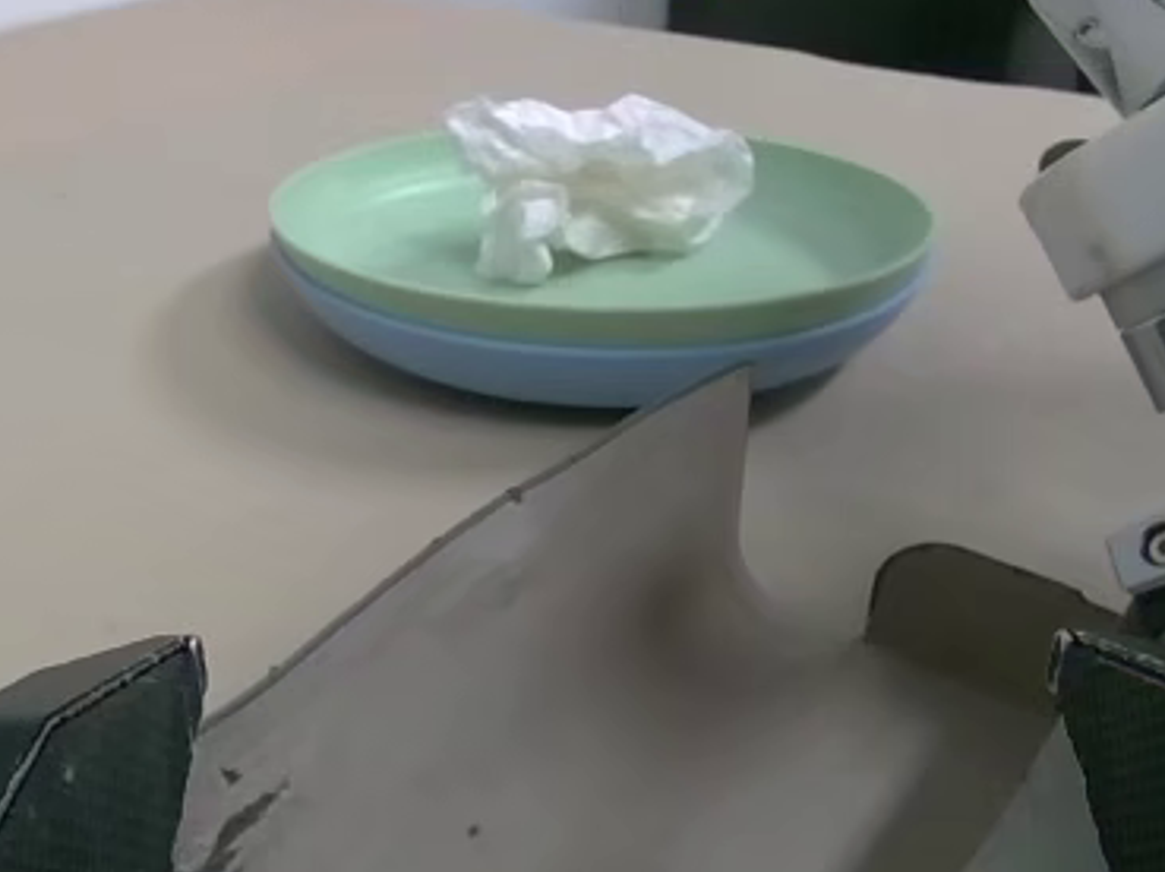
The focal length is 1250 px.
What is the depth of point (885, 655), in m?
0.24
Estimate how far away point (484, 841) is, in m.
0.21
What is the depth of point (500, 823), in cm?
21.0
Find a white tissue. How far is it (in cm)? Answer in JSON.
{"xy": [629, 178], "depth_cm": 38.0}
